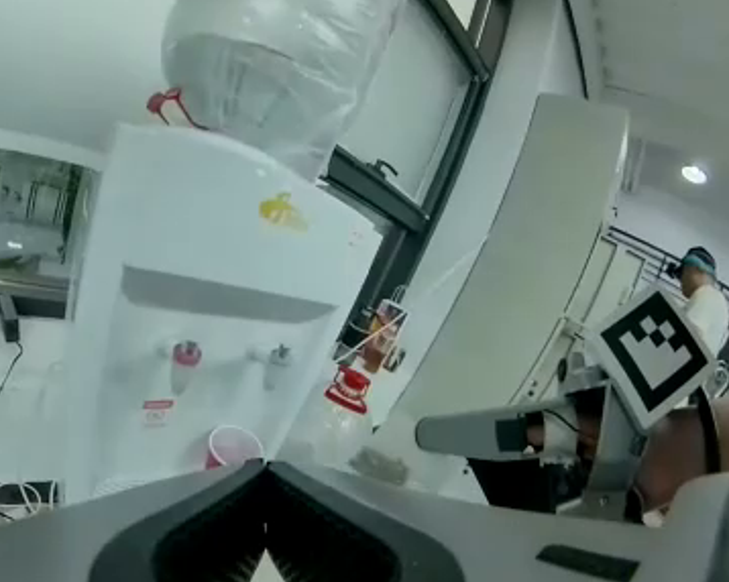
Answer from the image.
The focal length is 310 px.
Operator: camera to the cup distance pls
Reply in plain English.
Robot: The range from the camera to the cup is 32.9 cm.
